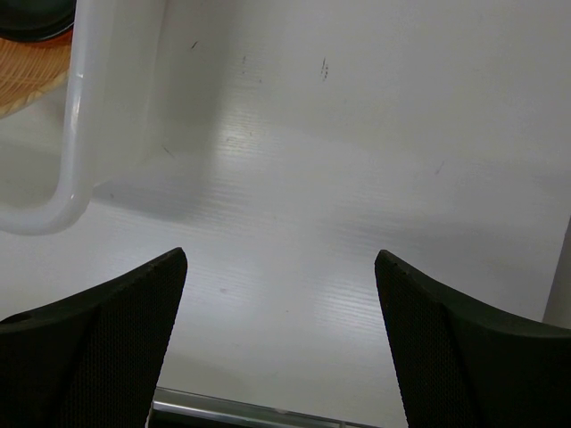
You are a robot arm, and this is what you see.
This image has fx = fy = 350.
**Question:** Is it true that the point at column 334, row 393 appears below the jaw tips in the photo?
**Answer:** Yes.

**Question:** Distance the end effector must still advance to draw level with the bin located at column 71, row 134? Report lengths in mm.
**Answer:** 78mm ahead.

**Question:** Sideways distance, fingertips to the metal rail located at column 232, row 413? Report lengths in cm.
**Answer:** Roughly 5.8cm left.

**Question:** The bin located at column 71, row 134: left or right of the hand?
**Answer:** Easy: left.

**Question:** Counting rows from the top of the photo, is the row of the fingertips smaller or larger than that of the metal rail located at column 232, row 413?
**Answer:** The row number is smaller for the fingertips.

